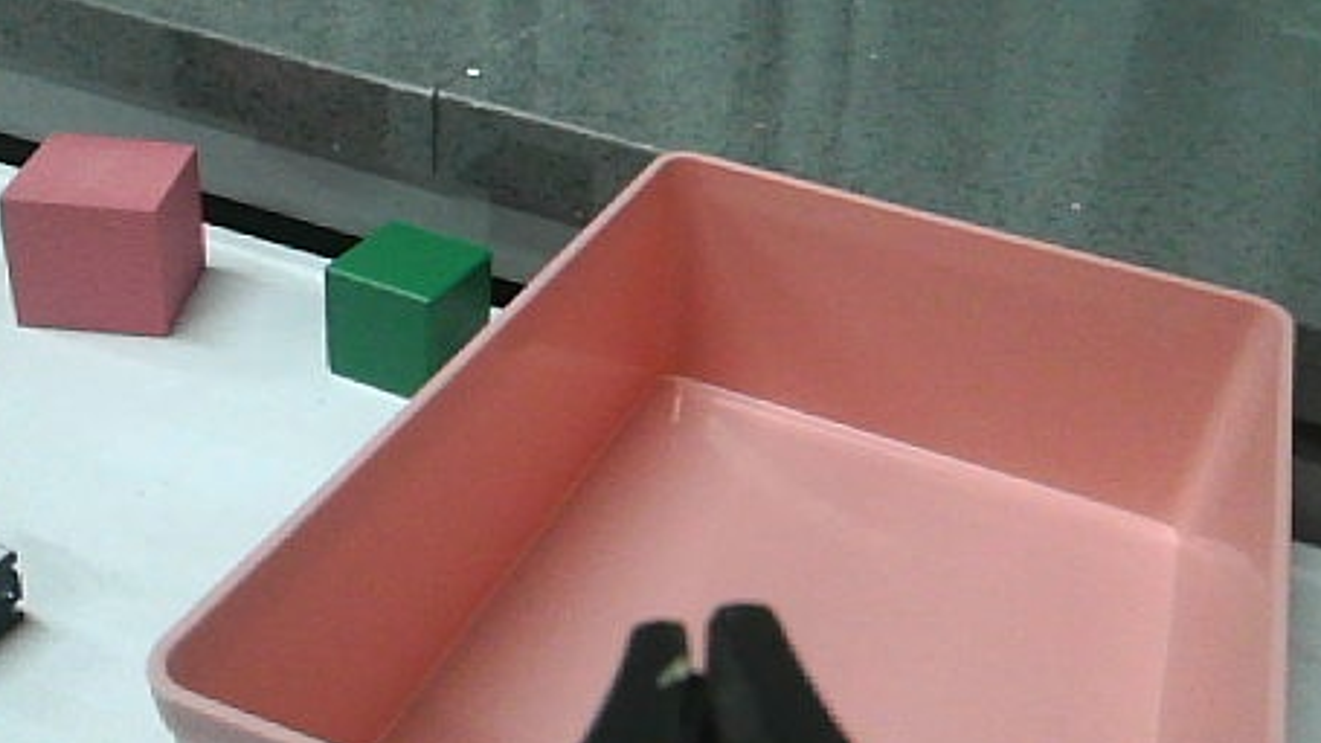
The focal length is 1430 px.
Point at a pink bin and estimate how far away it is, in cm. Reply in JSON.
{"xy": [300, 631], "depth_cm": 35.9}
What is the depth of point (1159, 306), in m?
0.512
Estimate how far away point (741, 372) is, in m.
0.586
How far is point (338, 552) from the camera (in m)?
0.369
